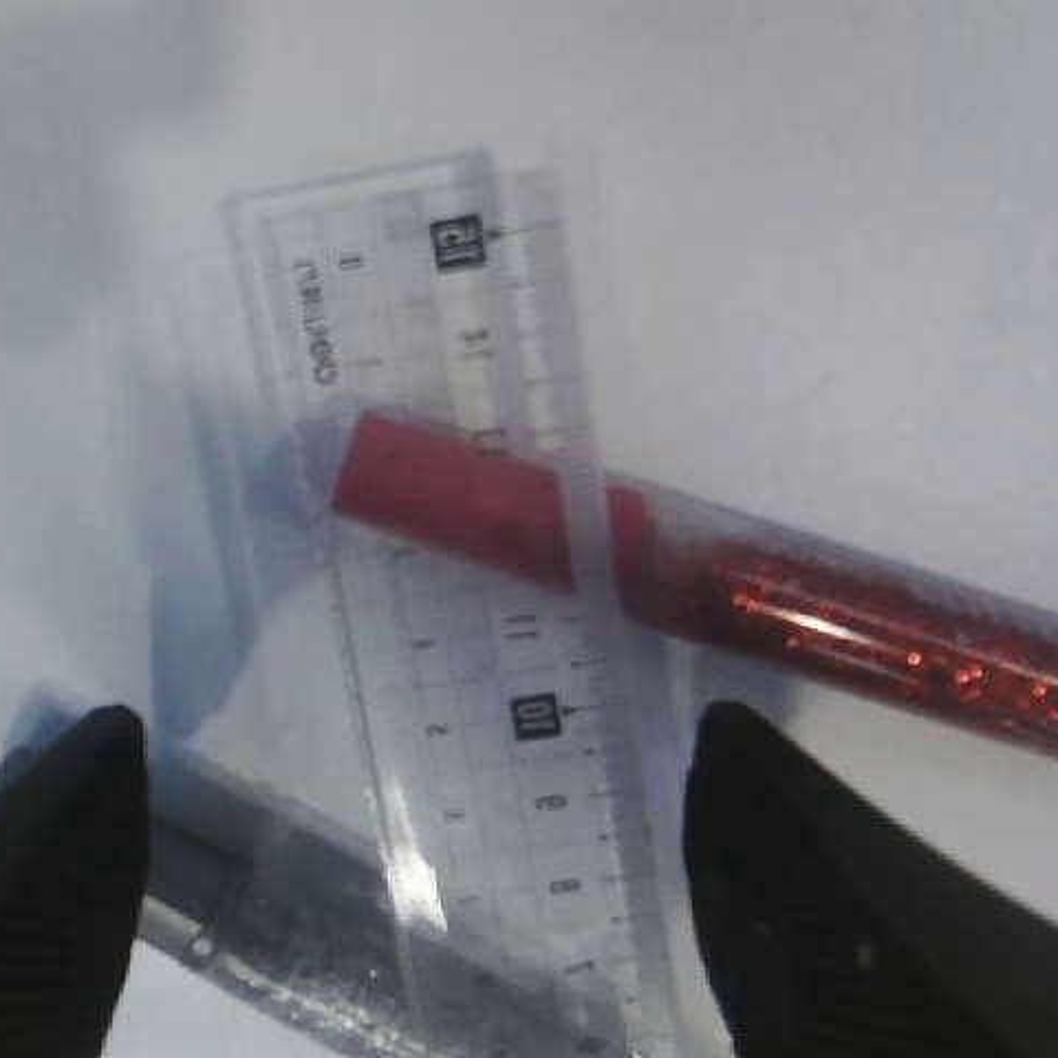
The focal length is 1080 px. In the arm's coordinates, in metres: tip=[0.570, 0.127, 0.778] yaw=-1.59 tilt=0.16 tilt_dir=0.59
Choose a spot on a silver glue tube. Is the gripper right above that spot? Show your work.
Silver glue tube: at (287, 937)
Where the gripper would land: (419, 754)
Error right in the picture ≈ -0.016 m
Error up in the picture ≈ -0.022 m
Picture right, in the arm's axes = (cos(yaw), sin(yaw)) = (cos(-1.59), sin(-1.59)) = (-0.019, -1.000)
Picture up, in the arm's axes = (-sin(yaw), cos(yaw)) = (1.000, -0.019)
Move = error right × picture right + error up × picture up = -0.016 × (-0.019, -1.000) + (-0.022) × (1.000, -0.019) = (-0.022, 0.016) m
Goal = tip + move = (0.570, 0.127) + (-0.022, 0.016) = (0.548, 0.143) m
Length of the move = √((-0.022)² + 0.016²) = 0.027 m
Lined up (within 0.02 m)? 0.027 ≥ 0.02, so no
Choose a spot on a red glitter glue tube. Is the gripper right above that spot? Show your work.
Red glitter glue tube: at (748, 598)
Where the gripper would land: (419, 754)
Error right in the picture ≈ 0.035 m
Error up in the picture ≈ 0.021 m
Picture right, in the arm's axes = (cos(yaw), sin(yaw)) = (cos(-1.59), sin(-1.59)) = (-0.019, -1.000)
Picture up, in the arm's axes = (-sin(yaw), cos(yaw)) = (1.000, -0.019)
Move = error right × picture right + error up × picture up = 0.035 × (-0.019, -1.000) + 0.021 × (1.000, -0.019) = (0.020, -0.035) m
Goal = tip + move = (0.570, 0.127) + (0.020, -0.035) = (0.590, 0.092) m
Length of the move = √(0.020² + (-0.035)²) = 0.040 m
Lined up (within 0.02 m)? 0.040 ≥ 0.02, so no
